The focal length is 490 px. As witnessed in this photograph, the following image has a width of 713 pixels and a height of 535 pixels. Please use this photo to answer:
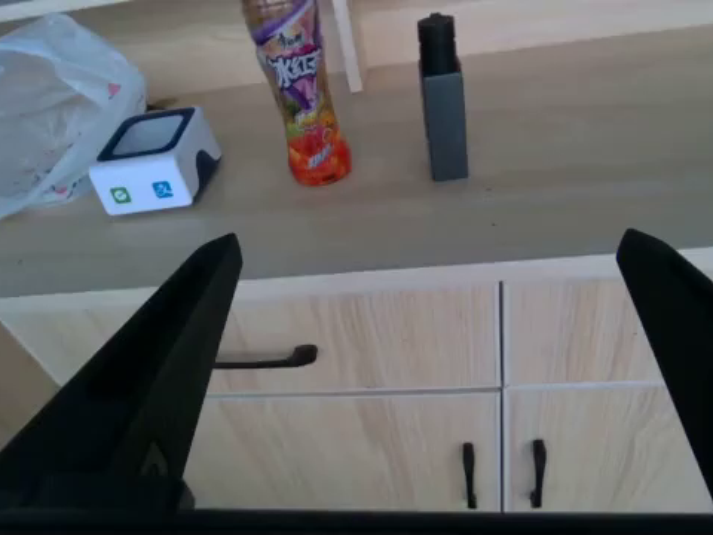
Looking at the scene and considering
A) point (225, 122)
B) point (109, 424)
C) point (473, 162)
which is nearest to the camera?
point (109, 424)

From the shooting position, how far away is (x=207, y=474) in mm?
623

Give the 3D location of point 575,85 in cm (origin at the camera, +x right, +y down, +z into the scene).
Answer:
(27.0, -22.5, 57.6)

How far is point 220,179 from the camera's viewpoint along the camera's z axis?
56.6cm

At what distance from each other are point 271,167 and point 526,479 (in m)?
0.468

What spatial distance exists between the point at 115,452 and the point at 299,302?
32.0 cm

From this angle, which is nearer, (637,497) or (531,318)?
(531,318)

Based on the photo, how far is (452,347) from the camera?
1.340ft

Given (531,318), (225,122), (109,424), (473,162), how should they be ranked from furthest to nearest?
(225,122)
(473,162)
(531,318)
(109,424)

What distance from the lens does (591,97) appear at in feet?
1.791

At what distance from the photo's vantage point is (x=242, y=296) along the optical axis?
1.310ft

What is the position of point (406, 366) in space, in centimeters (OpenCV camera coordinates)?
(4.5, 8.8, 42.9)

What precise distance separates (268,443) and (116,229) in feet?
0.912

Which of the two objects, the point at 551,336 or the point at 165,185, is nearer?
the point at 551,336

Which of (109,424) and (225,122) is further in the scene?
(225,122)

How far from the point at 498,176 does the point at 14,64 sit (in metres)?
0.653

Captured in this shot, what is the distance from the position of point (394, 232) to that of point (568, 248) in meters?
0.146

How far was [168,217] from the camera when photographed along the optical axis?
1.704ft

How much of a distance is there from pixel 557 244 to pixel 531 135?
0.603ft

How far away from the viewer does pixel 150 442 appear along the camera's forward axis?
78 mm

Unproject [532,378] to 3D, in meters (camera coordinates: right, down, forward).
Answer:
(0.161, 0.101, 0.430)

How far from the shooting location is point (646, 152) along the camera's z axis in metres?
0.446

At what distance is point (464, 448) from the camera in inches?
20.22
